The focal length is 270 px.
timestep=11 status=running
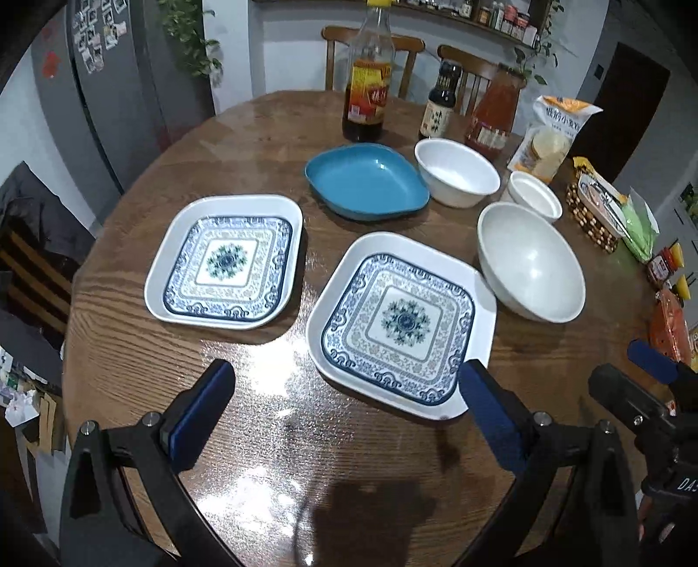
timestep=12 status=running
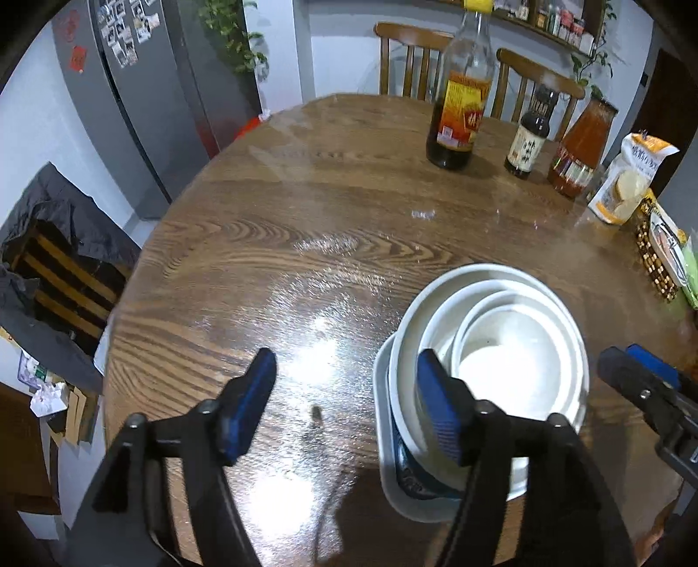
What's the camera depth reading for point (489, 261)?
The picture puts point (489, 261) at a depth of 24.2 cm.
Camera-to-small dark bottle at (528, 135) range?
The depth of the small dark bottle at (528, 135) is 25.7 cm.
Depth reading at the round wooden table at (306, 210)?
The distance from the camera to the round wooden table at (306, 210) is 27.4 cm.
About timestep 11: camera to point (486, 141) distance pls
The scene depth at point (486, 141) is 35.1 cm.
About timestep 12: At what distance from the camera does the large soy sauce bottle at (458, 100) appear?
The z-distance from the camera to the large soy sauce bottle at (458, 100) is 22.3 cm.
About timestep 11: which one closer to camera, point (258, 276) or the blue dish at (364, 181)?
Of point (258, 276) and the blue dish at (364, 181), nearest the camera position is point (258, 276).
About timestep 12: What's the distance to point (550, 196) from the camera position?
In camera coordinates, point (550, 196) has a depth of 30.2 cm.
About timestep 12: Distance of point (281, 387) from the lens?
The distance between the camera and point (281, 387) comes out to 18.6 cm.
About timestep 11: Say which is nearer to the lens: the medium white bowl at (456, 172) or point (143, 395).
Between the medium white bowl at (456, 172) and point (143, 395), the one more in the foreground is point (143, 395).
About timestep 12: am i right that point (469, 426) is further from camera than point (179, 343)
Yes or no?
No
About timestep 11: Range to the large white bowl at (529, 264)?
Looking through the camera, the large white bowl at (529, 264) is about 25.5 cm away.
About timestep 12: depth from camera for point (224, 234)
From the lens, point (224, 234) is about 26.0 cm away.
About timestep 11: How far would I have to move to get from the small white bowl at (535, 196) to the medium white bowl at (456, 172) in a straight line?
The actual distance between the small white bowl at (535, 196) and the medium white bowl at (456, 172) is close to 11.7 cm.
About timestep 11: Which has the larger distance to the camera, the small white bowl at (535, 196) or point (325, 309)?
Comparing the small white bowl at (535, 196) with point (325, 309), the object at greater depth is the small white bowl at (535, 196).
